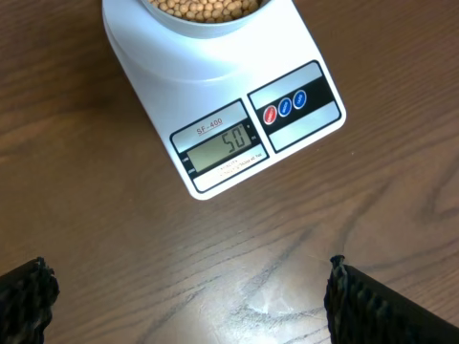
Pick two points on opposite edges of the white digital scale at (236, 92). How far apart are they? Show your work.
Actual size: about 15.0 cm
Opposite edges: (143, 106), (302, 22)
Size in the image = sqrt((302 - 143)^2 + (106 - 22)^2) = 180 px
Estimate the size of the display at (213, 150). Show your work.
Actual size: about 5.1 cm
Opposite edges: (192, 162), (246, 133)
Size in the image = sqrt((246 - 192)^2 + (162 - 133)^2) = 61 px
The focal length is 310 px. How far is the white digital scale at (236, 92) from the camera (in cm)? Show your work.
Distance = focal length * actual size / size in the image = 310 * 15.0 / 180 = 25.8 cm
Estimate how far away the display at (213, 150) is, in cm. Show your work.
Distance = focal length * actual size / size in the image = 310 * 5.1 / 61 = 25.9 cm
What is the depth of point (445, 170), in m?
0.28
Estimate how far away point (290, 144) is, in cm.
26.2
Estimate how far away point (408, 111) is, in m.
0.28
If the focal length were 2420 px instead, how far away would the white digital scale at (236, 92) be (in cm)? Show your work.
Distance = focal length * actual size / size in the image = 2420 * 15.0 / 180 = 201.7 cm
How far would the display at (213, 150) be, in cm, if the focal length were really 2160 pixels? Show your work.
Distance = focal length * actual size / size in the image = 2160 * 5.1 / 61 = 180.6 cm
